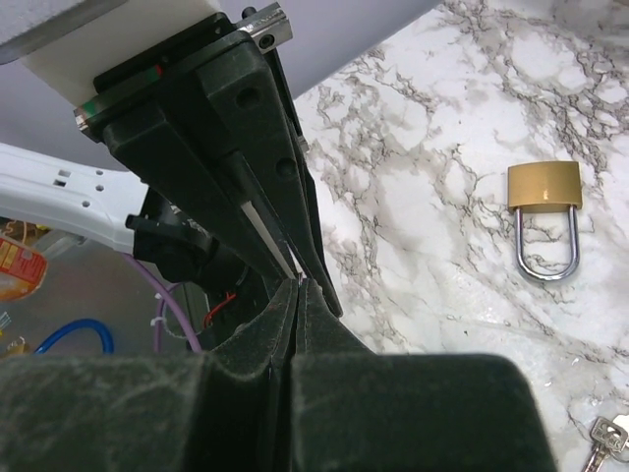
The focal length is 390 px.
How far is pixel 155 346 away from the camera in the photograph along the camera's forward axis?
1.486 ft

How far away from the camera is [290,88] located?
0.63 metres

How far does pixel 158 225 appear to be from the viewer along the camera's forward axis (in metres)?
0.34

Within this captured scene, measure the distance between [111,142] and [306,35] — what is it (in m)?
0.54

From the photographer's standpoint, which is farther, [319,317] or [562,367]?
[562,367]

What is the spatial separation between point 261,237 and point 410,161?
31.5 cm

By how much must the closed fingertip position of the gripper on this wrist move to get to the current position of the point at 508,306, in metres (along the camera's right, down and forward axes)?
(0.164, 0.037, 0.167)

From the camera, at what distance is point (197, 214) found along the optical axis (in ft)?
0.48

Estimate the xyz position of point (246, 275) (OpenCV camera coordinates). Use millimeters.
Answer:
(-81, 43, 444)

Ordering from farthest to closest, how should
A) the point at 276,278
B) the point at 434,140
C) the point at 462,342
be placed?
the point at 434,140 → the point at 462,342 → the point at 276,278

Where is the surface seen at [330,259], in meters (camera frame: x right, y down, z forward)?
(0.015, 0.023, 0.417)

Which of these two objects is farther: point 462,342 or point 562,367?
point 462,342

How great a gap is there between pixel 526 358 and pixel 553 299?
0.05 meters

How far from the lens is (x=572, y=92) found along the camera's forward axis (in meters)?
0.39

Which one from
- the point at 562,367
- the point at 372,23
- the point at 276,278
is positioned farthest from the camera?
the point at 372,23

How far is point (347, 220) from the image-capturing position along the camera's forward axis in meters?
0.43

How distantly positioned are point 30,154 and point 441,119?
411 millimetres

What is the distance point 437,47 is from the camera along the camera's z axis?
509 mm

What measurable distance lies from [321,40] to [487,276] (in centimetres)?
44.4

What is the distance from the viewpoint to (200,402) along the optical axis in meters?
0.03

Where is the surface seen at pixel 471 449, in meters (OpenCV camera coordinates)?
(0.012, 0.017, 0.030)

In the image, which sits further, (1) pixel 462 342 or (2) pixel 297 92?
(2) pixel 297 92

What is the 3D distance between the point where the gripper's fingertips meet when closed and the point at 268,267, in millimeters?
23

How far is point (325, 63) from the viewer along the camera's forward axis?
617 mm

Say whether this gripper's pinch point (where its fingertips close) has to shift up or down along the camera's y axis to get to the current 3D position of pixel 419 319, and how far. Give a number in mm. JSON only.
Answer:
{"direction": "down", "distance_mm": 52}

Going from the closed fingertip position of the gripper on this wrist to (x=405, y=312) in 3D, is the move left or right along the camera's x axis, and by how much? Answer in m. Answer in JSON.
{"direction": "right", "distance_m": 0.087}
